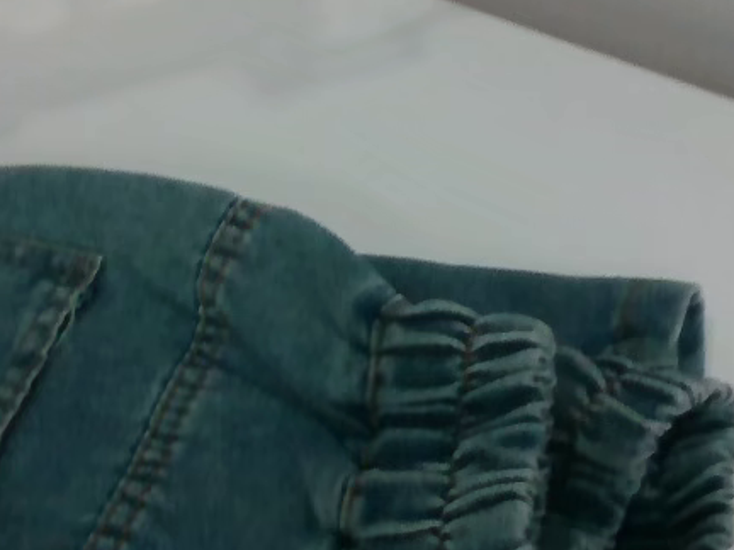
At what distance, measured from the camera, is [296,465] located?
0.815 feet

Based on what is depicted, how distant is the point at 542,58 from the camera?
0.38m

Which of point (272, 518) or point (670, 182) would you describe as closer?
point (272, 518)

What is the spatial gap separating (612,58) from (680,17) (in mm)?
27

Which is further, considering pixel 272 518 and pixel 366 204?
pixel 366 204

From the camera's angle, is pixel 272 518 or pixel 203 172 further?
pixel 203 172

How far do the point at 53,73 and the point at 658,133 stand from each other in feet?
0.73

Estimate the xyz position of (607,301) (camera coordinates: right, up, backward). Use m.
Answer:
(0.063, -0.007, -0.270)

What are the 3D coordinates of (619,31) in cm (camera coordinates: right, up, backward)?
(9.4, 9.1, -39.3)

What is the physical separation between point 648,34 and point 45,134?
8.80 inches

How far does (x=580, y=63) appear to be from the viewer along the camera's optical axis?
1.233 feet

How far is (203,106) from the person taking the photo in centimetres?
37.8

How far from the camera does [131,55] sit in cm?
39.9

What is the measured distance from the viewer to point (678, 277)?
1.031 ft

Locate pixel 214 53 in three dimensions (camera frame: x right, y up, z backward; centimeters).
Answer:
(-5.8, 8.4, -39.6)

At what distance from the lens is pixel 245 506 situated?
24.2 centimetres

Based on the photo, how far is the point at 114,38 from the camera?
405mm

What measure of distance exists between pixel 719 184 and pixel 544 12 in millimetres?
111

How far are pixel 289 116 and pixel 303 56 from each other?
0.03 meters

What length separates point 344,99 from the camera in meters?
0.38

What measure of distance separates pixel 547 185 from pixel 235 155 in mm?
108
